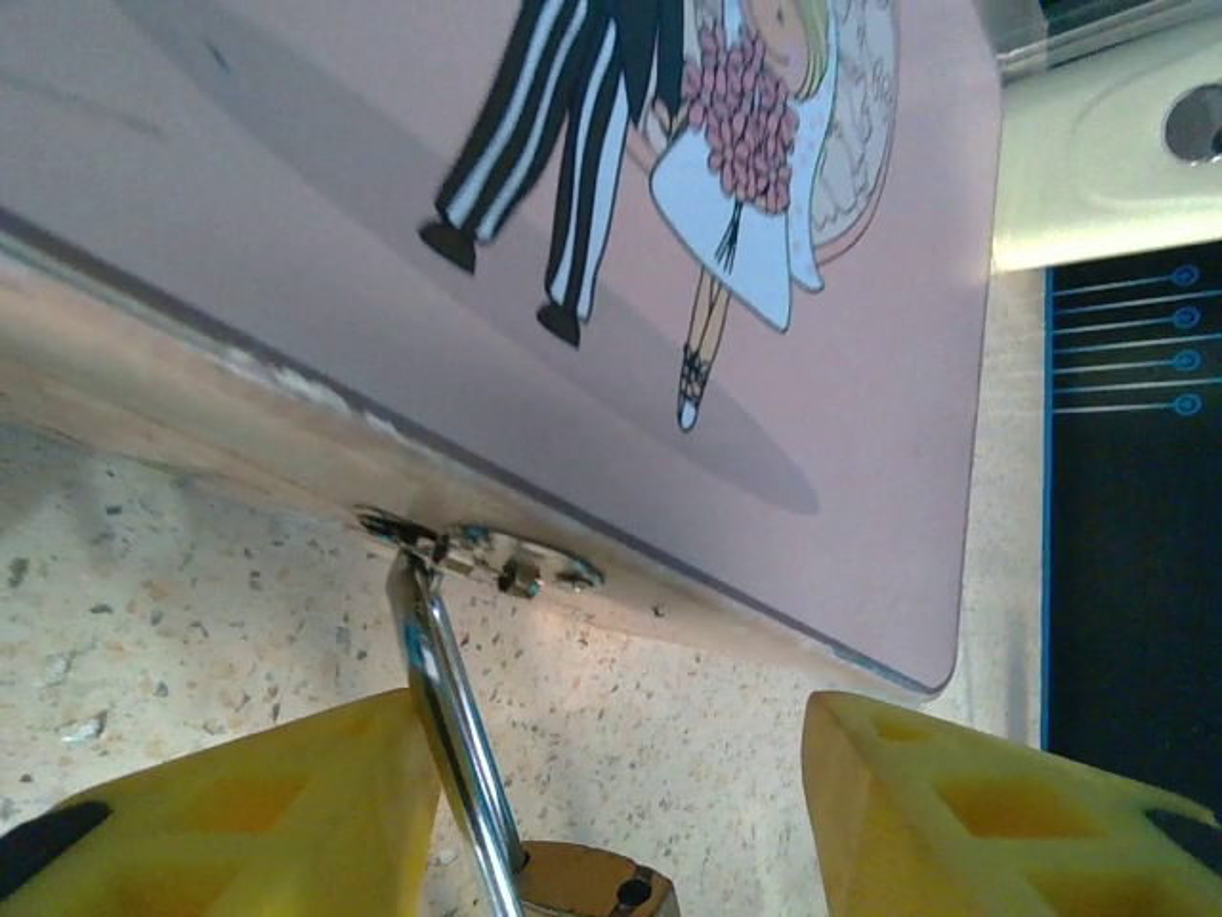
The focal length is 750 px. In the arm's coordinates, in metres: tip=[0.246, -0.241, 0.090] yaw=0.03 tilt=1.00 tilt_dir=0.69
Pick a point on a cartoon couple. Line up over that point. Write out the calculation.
Cartoon couple: at (745, 113)
Where the gripper would land: (310, 651)
Error right in the image ≈ 0.018 m
Error up in the image ≈ 0.085 m
Image right, in the arm's axes = (cos(yaw), sin(yaw)) = (cos(0.03), sin(0.03)) = (1.000, 0.030)
Image up, in the arm's axes = (-sin(yaw), cos(yaw)) = (-0.030, 1.000)
Move = error right × image right + error up × image up = 0.018 × (1.000, 0.030) + 0.085 × (-0.030, 1.000) = (0.015, 0.086) m
Target = tip + move = (0.246, -0.241) + (0.015, 0.086) = (0.261, -0.155) m
Length of the move = √(0.015² + 0.086²) = 0.087 m
Lined up before the move (within 0.02 m)? 0.087 ≥ 0.02, so no
